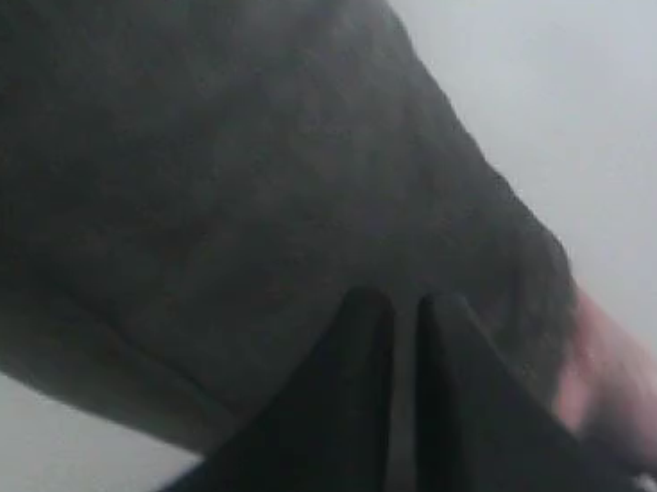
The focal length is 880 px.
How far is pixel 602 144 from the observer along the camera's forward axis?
0.512 metres

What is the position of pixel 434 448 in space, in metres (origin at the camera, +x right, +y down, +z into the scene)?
(0.012, 0.022, 0.098)

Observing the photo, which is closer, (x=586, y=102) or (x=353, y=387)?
(x=353, y=387)

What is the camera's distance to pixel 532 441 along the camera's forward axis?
80 millimetres

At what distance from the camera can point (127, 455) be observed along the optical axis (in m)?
0.583

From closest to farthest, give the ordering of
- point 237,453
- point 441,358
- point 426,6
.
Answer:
point 237,453 < point 441,358 < point 426,6

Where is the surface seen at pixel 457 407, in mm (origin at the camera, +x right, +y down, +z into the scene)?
(12, 15, 86)

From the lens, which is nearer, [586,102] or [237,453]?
[237,453]

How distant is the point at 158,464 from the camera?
585mm

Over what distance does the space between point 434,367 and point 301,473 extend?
0.028m

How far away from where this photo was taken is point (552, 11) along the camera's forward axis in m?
0.502

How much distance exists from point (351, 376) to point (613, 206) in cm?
46.5

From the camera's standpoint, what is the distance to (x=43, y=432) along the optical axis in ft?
1.889

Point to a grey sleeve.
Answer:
(120, 65)

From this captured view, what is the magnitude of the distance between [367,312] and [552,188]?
0.431 meters

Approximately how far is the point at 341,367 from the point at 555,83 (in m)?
0.448

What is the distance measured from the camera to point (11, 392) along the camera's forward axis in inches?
22.44

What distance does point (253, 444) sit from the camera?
80mm
